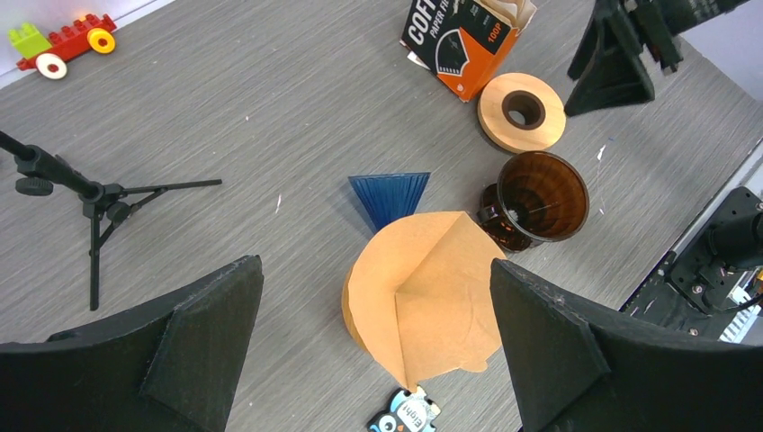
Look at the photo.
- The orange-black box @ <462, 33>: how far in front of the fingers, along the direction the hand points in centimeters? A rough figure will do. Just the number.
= 39
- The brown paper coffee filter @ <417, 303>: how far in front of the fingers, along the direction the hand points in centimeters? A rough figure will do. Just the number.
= 6
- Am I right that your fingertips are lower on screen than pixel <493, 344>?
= no
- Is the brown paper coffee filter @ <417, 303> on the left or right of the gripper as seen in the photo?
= right
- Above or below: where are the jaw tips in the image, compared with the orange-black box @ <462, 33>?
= below
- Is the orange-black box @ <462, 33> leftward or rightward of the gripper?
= right
